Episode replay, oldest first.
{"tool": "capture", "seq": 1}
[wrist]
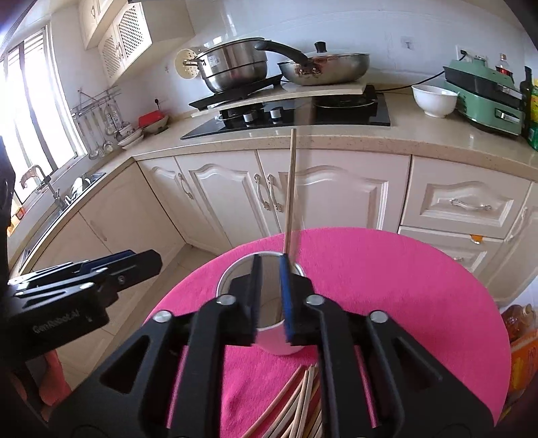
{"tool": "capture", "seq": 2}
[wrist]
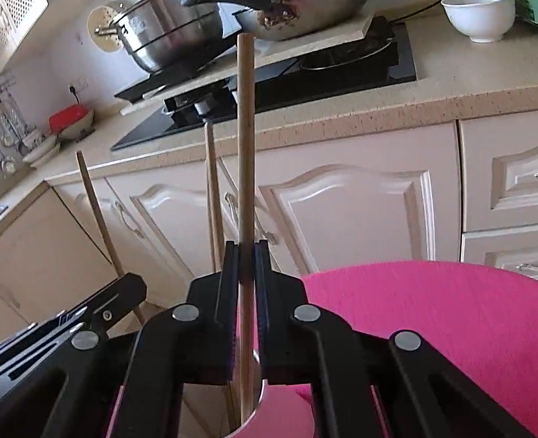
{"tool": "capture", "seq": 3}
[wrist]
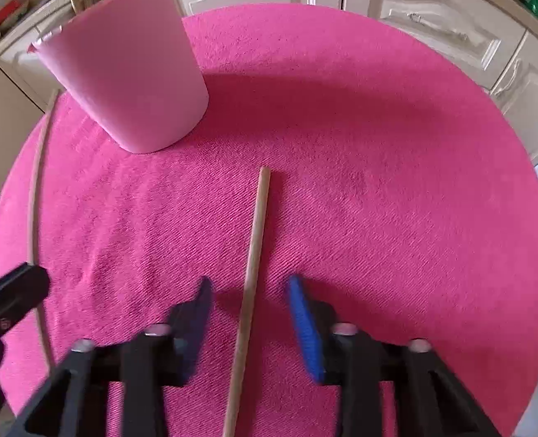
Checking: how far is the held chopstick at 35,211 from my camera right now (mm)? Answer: 155 millimetres
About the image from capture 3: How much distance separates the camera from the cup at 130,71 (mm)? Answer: 98 millimetres
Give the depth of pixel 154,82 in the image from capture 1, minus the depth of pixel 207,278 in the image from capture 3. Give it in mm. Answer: 1124 millimetres
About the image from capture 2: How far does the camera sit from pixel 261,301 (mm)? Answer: 92 millimetres
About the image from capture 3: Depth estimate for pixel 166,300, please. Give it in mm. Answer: 127 millimetres
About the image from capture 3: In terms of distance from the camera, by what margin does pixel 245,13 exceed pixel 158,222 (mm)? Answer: 70 millimetres
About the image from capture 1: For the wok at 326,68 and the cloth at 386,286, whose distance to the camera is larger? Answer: the wok
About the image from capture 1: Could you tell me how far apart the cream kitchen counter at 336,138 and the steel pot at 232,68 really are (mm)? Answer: 495 millimetres
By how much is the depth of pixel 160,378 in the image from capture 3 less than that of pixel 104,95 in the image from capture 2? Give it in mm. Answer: 1311 millimetres
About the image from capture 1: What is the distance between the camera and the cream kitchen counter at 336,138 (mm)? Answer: 430 millimetres
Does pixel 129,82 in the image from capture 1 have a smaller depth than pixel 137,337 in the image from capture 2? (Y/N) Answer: N
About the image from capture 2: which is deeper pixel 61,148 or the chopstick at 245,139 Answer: pixel 61,148
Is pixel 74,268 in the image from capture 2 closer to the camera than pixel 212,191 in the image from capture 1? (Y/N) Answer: N
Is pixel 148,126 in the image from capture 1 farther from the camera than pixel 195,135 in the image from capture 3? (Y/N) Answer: Y
